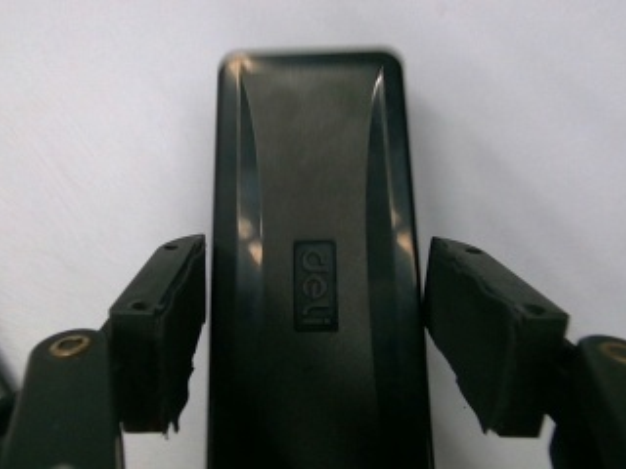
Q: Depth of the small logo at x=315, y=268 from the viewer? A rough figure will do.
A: roughly 8 cm
